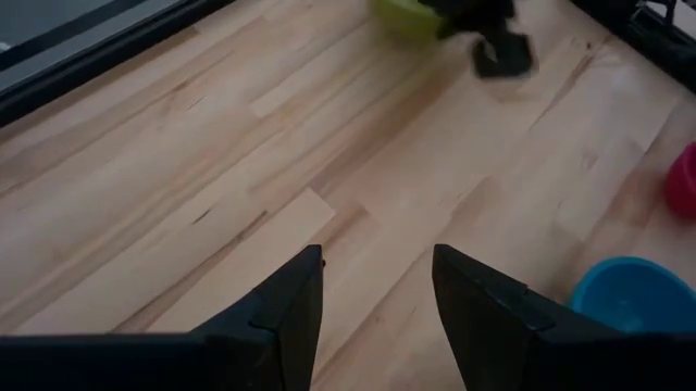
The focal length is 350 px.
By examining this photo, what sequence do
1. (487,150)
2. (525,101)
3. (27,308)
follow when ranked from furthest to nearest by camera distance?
1. (525,101)
2. (487,150)
3. (27,308)

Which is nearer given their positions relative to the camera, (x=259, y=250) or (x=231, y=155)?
(x=259, y=250)

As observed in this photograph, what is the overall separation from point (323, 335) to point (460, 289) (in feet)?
0.893

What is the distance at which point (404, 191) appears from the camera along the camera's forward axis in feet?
1.291

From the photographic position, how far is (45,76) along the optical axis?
0.355 m

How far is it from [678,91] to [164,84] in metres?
0.724

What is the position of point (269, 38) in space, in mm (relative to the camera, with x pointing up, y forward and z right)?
(200, 435, -101)

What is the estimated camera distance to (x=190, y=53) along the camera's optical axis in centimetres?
40.8

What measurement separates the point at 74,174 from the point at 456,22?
1.314 ft

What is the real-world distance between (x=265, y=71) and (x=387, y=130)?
0.161 meters

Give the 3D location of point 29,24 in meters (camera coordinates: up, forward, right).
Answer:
(0.187, 0.373, -0.342)

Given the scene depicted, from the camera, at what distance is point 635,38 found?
543 millimetres

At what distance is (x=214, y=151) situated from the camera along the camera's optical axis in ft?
1.218

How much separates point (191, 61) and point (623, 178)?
0.560m

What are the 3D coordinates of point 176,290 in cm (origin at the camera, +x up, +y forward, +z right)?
(-8.3, 31.9, -15.8)

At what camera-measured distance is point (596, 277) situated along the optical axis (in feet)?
1.075

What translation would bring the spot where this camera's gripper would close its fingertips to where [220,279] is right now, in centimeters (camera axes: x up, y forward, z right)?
(-5.6, 21.9, -13.2)

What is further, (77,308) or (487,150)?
(487,150)

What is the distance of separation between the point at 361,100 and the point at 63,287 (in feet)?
1.152

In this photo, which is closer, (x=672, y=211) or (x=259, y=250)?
(x=259, y=250)

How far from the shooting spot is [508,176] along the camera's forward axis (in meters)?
0.425

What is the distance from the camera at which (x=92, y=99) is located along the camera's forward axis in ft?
1.207

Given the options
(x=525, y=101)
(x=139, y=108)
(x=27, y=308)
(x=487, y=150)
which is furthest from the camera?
(x=525, y=101)

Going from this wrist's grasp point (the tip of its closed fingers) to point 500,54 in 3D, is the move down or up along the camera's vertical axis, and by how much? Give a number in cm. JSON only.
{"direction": "up", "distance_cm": 14.6}

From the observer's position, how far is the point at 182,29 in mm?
418

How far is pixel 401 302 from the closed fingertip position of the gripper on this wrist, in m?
0.259

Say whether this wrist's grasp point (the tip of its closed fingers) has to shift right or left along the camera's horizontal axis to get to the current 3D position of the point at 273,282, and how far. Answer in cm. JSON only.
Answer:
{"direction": "left", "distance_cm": 2.7}
